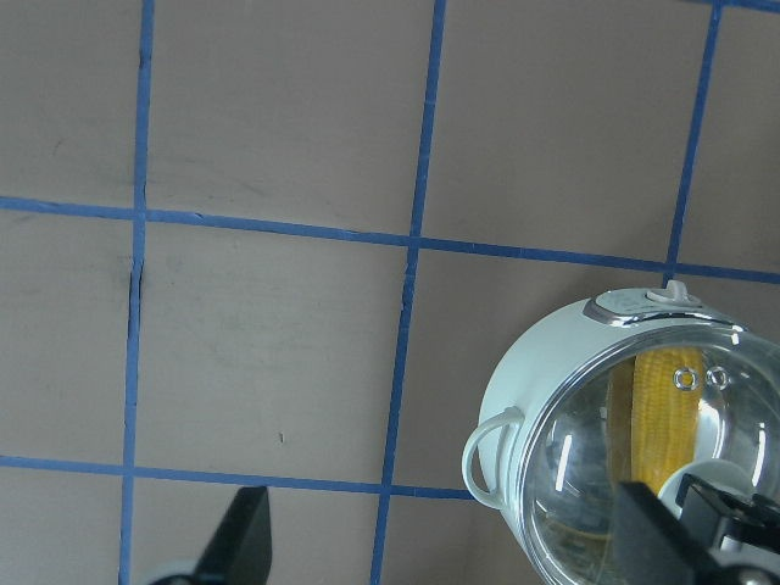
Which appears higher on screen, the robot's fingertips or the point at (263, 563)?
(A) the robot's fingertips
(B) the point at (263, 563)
A
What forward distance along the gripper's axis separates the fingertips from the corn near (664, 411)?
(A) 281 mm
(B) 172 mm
A
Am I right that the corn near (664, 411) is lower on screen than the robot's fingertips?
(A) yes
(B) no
B
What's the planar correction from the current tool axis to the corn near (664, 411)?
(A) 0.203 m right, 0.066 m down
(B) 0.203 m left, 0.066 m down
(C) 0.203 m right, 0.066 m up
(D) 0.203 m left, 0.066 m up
A
